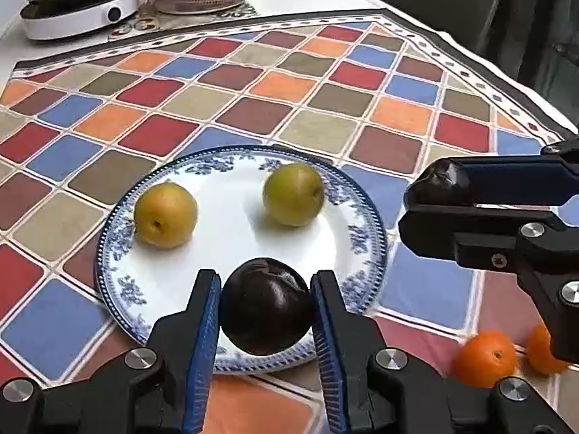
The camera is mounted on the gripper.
The physical width of the green-yellow fruit at (294, 195) comes out to 4.6 cm.
The distance from the camera to the plate at (144, 283) is 27.8 cm.
Relative to the camera, the green-yellow fruit at (294, 195) sits at a depth of 30.2 cm.
